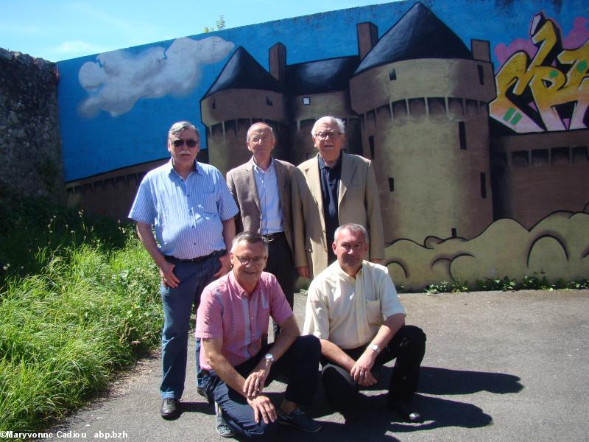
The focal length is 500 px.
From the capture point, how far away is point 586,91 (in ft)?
18.2

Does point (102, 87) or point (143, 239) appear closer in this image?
point (143, 239)

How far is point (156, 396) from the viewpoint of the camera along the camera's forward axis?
3393 millimetres

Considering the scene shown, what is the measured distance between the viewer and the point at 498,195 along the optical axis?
5.75 meters

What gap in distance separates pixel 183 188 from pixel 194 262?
48 centimetres

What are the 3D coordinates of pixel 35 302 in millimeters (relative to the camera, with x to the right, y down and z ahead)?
(-2100, 660, 4039)

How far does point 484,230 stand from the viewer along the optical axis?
5.77 metres

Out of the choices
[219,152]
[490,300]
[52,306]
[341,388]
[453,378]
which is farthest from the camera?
[219,152]

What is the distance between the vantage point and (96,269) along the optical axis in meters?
5.07

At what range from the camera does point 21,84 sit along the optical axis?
268 inches

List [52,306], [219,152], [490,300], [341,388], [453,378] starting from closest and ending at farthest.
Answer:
[341,388]
[453,378]
[52,306]
[490,300]
[219,152]

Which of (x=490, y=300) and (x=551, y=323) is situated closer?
(x=551, y=323)

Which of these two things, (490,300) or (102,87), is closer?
(490,300)

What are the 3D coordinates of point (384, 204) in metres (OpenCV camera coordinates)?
(1.08, -0.20, 5.97)

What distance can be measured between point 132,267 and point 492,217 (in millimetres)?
4069

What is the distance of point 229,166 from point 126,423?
3.90m

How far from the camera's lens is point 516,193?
5711mm

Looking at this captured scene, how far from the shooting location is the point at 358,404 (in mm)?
3137

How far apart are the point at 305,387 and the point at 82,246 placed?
378 cm

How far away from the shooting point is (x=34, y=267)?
4930 millimetres

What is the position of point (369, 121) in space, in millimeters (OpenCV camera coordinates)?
(912, -1206, 6016)

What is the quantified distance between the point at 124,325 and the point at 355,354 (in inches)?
81.2

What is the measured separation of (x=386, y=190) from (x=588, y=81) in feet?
8.23
